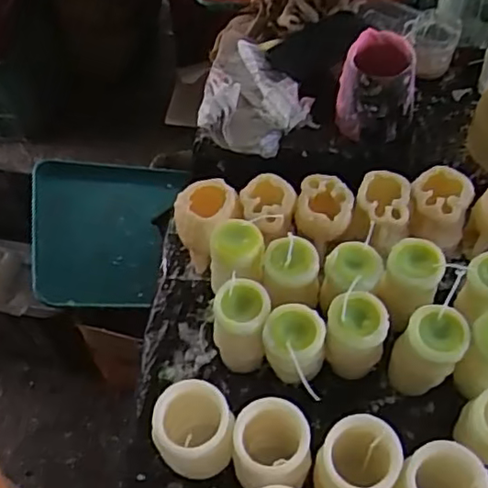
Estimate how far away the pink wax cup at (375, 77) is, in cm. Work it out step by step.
Edge pixels: (386, 30), (387, 139)
Physical size ≈ 14.0 cm
Size in pixels = sqrt((387 - 386)^2 + (139 - 30)^2) = 109 px
Focal length ≈ 620 px
Depth = focal length * physical size / size in pixels = 620 * 14.0 / 109 = 79.6 cm
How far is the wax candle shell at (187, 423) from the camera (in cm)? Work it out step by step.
Edge pixels: (192, 379), (192, 479)
Physical size ≈ 8.7 cm
Size in pixels = 479 - 379 = 100 px
Depth = focal length * physical size / size in pixels = 620 * 8.7 / 100 = 53.9 cm
